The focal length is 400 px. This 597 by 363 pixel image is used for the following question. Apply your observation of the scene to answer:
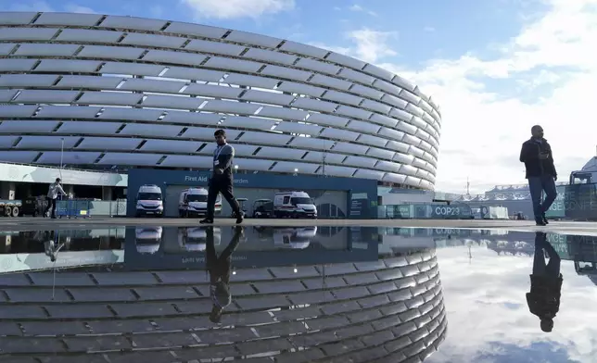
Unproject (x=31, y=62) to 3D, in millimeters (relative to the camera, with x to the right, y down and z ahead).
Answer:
(-25406, -11355, 38156)

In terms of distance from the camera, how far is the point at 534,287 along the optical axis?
222 cm

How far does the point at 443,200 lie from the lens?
63.5 metres

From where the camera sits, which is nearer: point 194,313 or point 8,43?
point 194,313

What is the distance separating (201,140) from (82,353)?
4106 centimetres

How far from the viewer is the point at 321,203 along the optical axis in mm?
38812

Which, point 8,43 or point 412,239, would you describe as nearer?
point 412,239

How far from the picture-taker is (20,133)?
37.7 metres

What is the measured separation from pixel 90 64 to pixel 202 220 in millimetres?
36206

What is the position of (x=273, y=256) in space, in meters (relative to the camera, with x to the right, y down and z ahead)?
(-0.23, 0.67, 3.62)

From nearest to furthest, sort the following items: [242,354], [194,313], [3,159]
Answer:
1. [242,354]
2. [194,313]
3. [3,159]

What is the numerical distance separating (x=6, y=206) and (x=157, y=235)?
86.2 feet

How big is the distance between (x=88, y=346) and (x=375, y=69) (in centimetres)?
5461

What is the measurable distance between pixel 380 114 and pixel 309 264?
167ft

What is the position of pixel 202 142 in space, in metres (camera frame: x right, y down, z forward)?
(-9.75, -4.00, 40.69)

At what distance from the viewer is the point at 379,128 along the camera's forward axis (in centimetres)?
5109

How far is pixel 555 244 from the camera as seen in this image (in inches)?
193

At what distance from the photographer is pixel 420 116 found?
59.1m

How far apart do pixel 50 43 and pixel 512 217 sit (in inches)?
2375

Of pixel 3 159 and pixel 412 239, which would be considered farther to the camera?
pixel 3 159

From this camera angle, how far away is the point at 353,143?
4841 centimetres

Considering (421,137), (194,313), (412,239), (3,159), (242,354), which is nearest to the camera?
(242,354)

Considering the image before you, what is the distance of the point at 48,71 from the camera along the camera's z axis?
38375 mm
